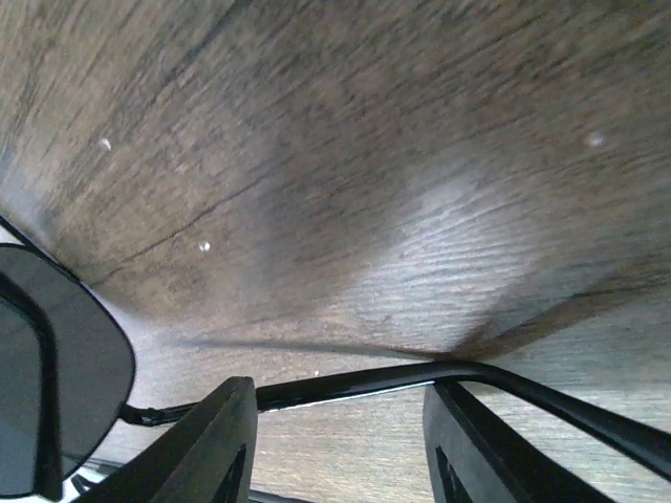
How far back from the lens is pixel (212, 163)? I need it in centimetres. Number only.
=> 7.1
How far back from the lens is pixel (234, 487)? I need it in centimetres. Number only.
=> 8.0
How far back from the lens is pixel (330, 200)? I need it in centimetres. Number only.
=> 6.8
How far back from the lens is pixel (266, 376)? I need it in centimetres. Number only.
=> 13.0
